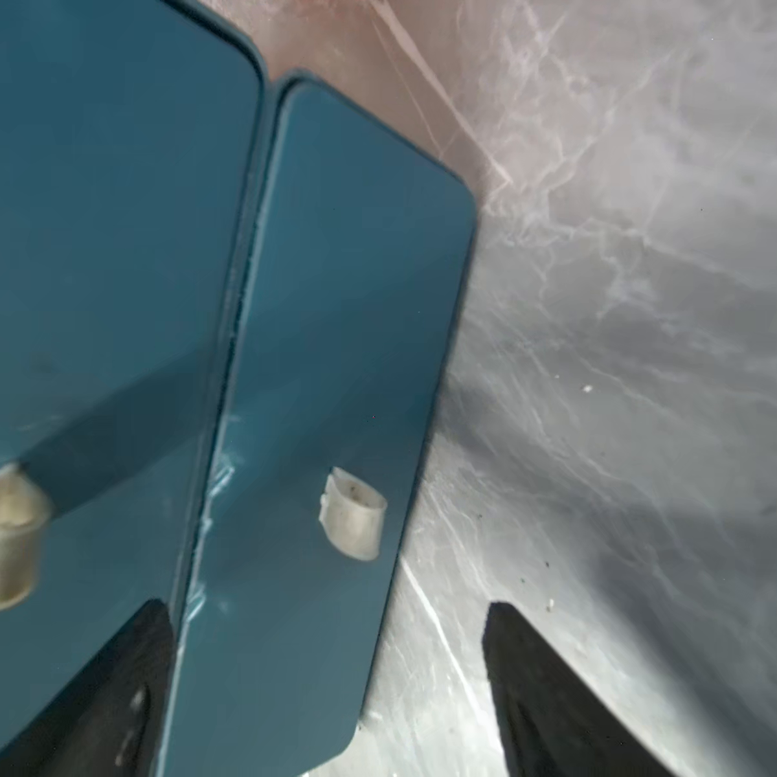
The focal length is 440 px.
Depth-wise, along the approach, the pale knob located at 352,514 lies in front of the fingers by 2 centimeters.
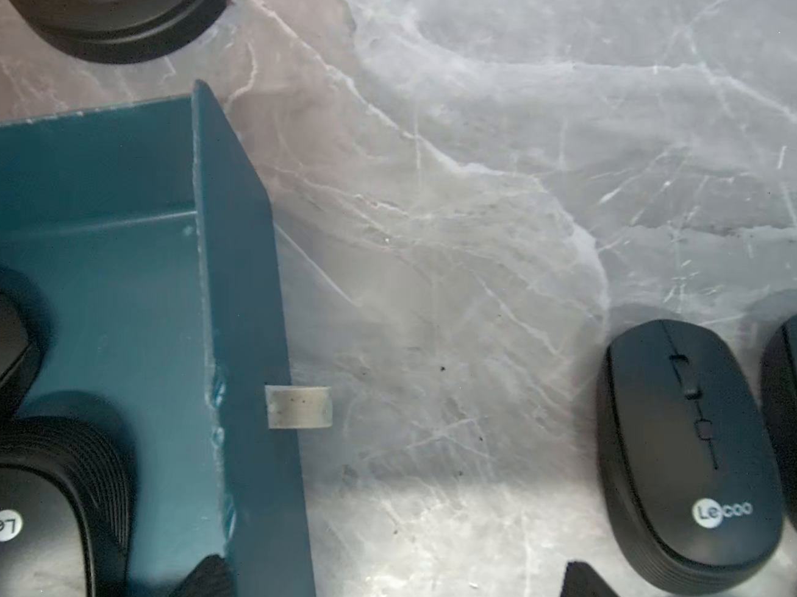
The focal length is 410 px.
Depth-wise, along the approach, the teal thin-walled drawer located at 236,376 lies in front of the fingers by 4 centimeters.
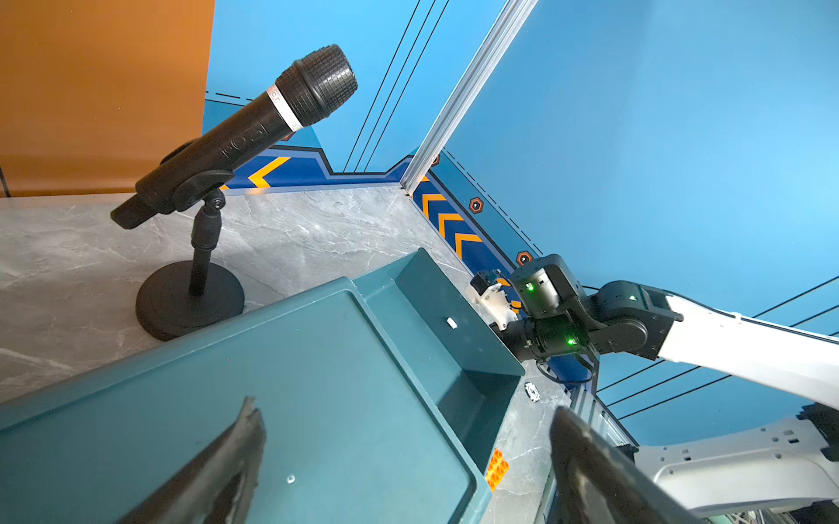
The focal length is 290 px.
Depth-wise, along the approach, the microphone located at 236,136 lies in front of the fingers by 19 centimeters.
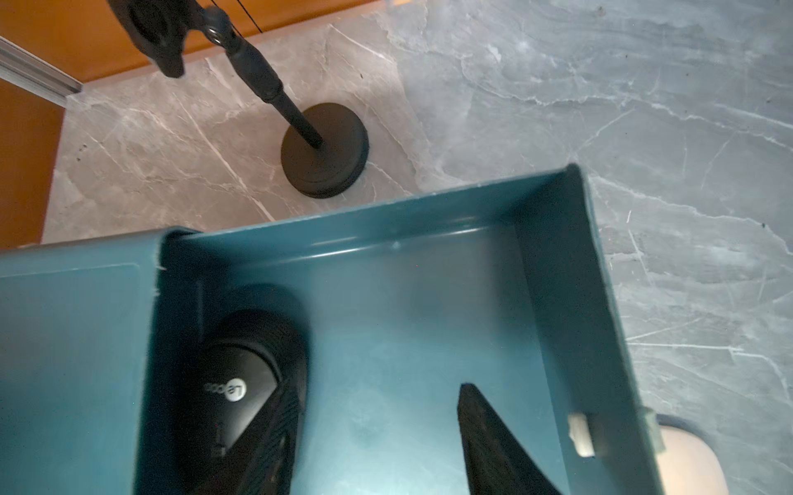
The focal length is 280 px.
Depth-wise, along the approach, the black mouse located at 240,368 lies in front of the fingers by 3 centimeters.
